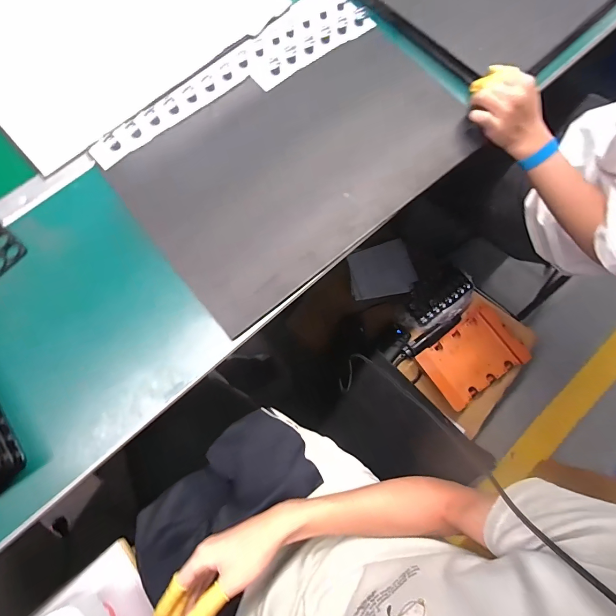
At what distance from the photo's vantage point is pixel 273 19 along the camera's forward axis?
22.09 inches

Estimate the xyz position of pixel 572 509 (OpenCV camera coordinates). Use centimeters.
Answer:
(24.0, 18.2, 30.6)

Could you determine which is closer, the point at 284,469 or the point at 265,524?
the point at 265,524

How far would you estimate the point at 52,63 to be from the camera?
0.551 m

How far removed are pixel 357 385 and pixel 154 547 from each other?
0.525m

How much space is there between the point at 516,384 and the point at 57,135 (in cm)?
130.7

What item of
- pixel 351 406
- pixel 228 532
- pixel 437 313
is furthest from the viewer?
pixel 437 313

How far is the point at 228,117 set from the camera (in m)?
0.522

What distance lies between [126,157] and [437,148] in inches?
17.75

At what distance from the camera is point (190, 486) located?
0.566 m

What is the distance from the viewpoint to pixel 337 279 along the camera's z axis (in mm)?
1000

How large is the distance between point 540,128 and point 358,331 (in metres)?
0.533

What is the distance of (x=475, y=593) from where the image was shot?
28.4cm

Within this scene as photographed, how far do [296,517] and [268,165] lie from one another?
0.486 metres

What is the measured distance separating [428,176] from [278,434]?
0.456 metres

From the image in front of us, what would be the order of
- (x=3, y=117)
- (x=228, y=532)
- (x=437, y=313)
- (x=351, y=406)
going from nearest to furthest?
1. (x=228, y=532)
2. (x=3, y=117)
3. (x=351, y=406)
4. (x=437, y=313)

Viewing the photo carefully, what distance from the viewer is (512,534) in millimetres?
327

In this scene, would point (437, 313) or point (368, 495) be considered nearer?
point (368, 495)

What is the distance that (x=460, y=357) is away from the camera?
2.943ft

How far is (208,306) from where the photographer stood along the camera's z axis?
43.9 cm

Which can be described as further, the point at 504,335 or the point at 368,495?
the point at 504,335

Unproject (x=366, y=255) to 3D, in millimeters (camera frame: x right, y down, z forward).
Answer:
(172, -154, 990)

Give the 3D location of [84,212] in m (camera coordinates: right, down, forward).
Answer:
(-0.317, -0.135, 0.479)
